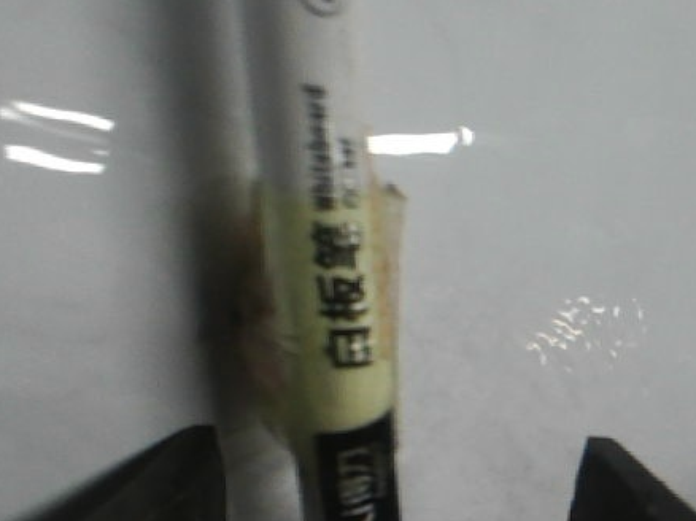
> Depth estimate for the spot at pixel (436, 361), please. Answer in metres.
Somewhere near 0.147 m.
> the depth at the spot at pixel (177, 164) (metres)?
Looks like 0.108 m.
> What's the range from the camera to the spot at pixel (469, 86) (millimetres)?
I'd estimate 136 mm.
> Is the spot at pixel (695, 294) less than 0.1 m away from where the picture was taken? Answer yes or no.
no
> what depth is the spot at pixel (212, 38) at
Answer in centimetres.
Roughly 10.6 cm from the viewpoint.
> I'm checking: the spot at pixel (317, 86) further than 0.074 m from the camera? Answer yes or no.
yes
